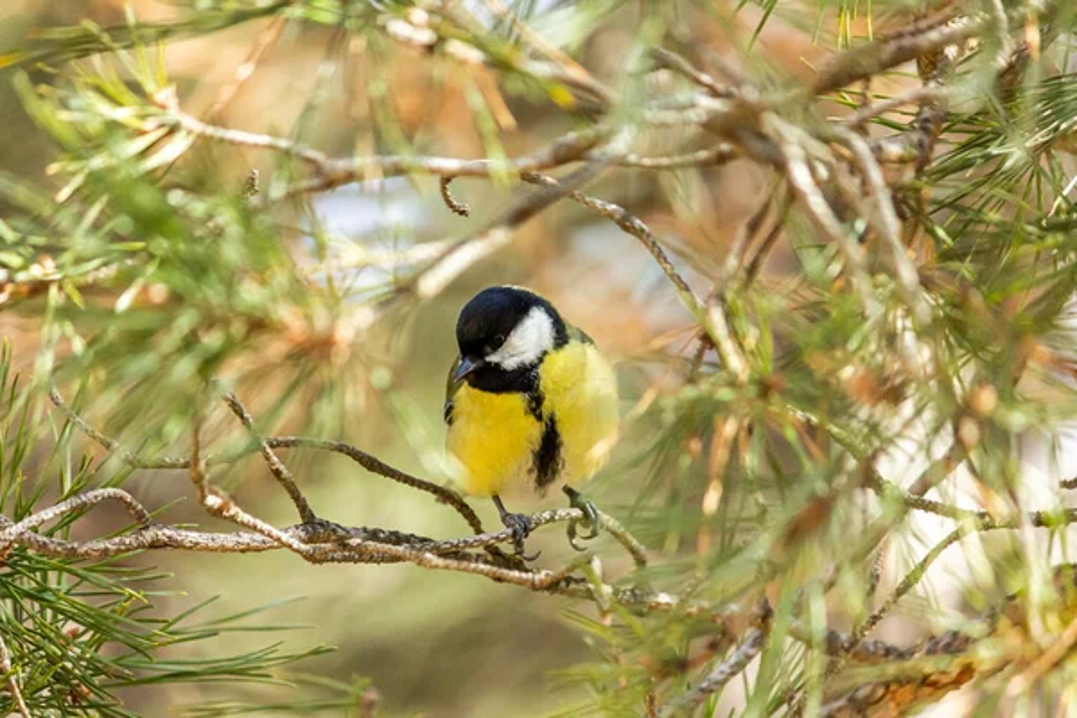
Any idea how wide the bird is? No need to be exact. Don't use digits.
six centimetres
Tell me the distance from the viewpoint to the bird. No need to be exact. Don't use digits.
fifty-nine centimetres
